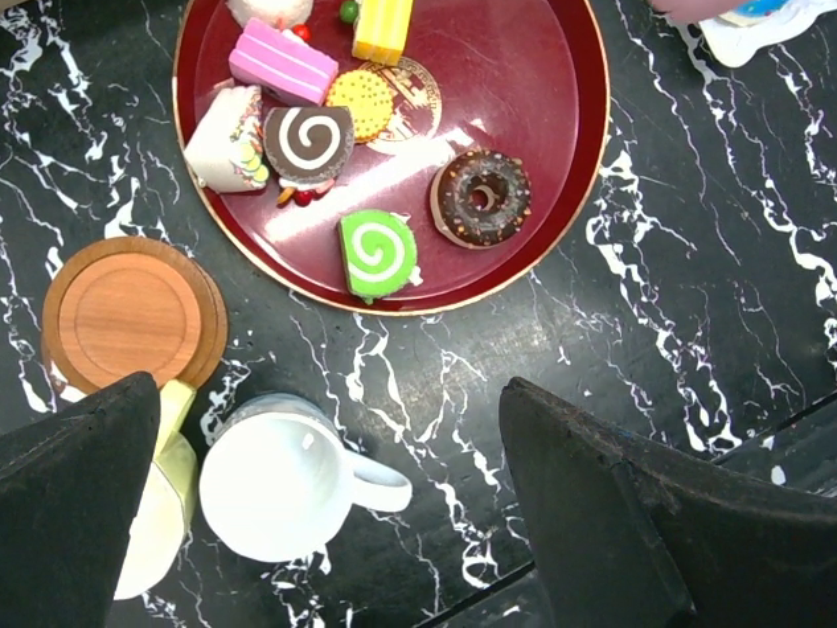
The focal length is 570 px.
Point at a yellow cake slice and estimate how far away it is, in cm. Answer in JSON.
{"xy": [380, 20], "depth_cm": 37.8}
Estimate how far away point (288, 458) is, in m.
0.337
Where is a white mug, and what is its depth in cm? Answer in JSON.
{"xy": [282, 483], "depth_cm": 33.9}
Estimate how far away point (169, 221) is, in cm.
40.1
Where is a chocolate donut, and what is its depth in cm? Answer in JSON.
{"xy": [476, 225], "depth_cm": 38.7}
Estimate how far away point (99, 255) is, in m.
0.361
